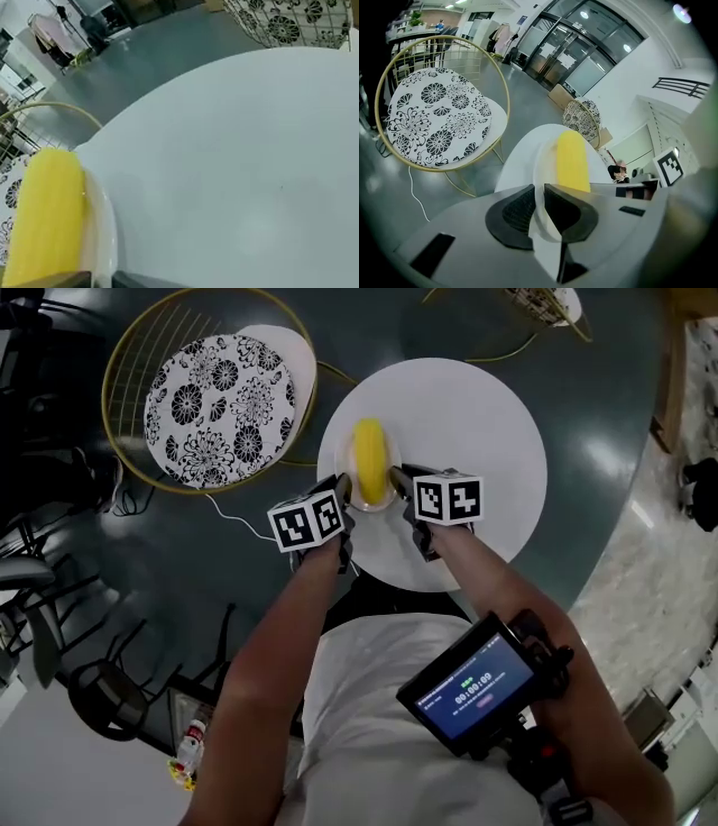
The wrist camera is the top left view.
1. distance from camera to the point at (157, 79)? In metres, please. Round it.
About 1.88 m from the camera.
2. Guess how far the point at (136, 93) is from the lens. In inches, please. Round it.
That's 74 in.
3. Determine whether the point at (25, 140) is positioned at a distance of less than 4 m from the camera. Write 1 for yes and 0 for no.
1
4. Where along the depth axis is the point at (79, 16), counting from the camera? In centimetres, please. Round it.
It's 315 cm away.
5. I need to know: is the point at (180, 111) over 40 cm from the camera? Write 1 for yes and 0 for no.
0
